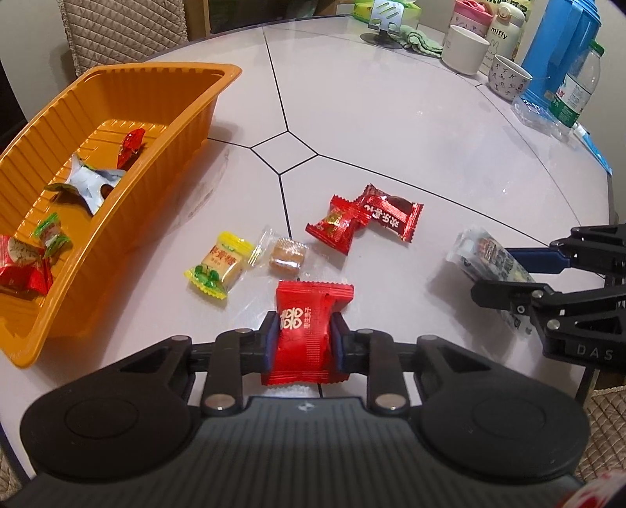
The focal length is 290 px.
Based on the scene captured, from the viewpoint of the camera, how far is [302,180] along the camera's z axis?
24.2cm

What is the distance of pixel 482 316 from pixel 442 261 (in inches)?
2.17

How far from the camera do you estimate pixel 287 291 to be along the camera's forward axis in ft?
0.524

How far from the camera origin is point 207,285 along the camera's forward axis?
17.6cm

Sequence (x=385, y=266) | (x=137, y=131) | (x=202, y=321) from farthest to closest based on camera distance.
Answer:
(x=137, y=131) > (x=385, y=266) > (x=202, y=321)

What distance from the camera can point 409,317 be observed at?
0.187m

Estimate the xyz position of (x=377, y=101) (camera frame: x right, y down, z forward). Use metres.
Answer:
(0.089, -0.182, 0.325)

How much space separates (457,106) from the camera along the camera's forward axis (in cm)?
35.4

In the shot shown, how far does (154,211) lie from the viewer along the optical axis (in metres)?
0.212

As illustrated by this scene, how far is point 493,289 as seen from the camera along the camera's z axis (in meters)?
0.151

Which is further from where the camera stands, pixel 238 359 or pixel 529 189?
pixel 529 189

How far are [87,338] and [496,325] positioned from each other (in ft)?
0.998

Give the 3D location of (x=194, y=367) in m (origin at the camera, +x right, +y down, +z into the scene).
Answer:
(-0.039, 0.042, 0.090)

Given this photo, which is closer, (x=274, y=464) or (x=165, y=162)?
(x=274, y=464)

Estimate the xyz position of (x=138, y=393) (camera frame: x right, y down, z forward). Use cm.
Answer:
(-4.1, 3.6, 5.6)

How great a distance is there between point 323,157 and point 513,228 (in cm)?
20.5

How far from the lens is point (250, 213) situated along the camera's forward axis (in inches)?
8.65

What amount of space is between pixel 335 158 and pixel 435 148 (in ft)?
0.402

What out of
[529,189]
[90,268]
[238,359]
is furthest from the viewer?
[529,189]

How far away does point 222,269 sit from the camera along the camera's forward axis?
179 mm

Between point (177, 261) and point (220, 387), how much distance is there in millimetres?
148

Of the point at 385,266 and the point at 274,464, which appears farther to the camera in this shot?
the point at 385,266

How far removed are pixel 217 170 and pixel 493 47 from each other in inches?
24.12
